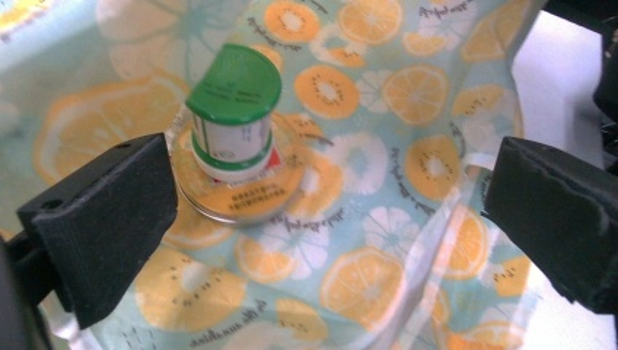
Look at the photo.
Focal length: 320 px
Depth check: is pixel (191, 148) in front of the small bottle seen at (235, 115) from the camera's point of view?
Nope.
Of pixel (532, 41) and pixel (490, 153), which one is farther from the camera?
pixel (532, 41)
Is pixel (128, 175) or pixel (382, 107) the nearer one?
pixel (128, 175)
What's the z-distance of pixel (532, 274) from the camera? Answer in metres. Just the number.
0.181
Guess how far pixel (505, 301) is from the lens. Answer in metres. Just the number.
0.174
From the small bottle seen at (235, 115), how far is pixel (128, 175)? Answer in metres. Just the number.
0.059
